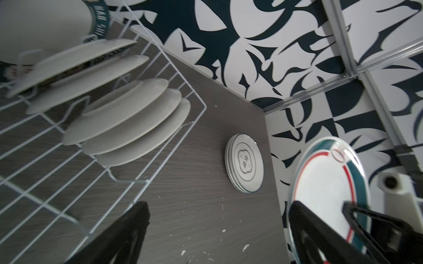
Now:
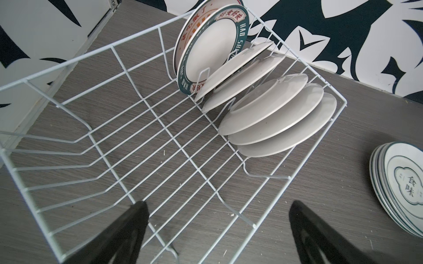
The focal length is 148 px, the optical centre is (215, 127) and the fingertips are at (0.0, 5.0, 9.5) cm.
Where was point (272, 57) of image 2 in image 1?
[137, 57]
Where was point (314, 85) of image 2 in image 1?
[175, 91]
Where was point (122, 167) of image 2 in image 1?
out of view
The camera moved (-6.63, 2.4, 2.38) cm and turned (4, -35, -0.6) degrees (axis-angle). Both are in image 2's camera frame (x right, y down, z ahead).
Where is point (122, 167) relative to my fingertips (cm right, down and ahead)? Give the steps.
Same point in image 1: out of view, so can't triangulate
Estimated depth ~ 27.7 cm
Right of the camera ~ -17.5 cm
Down from the camera ~ 7.1 cm
From the fingertips = (right, down, depth) - fingertips = (-17.5, 7.1, 27.7) - (0.0, 5.0, 9.5) = (-17.5, 2.1, 18.2) cm
If I closed now, would that point be between the fingertips? no
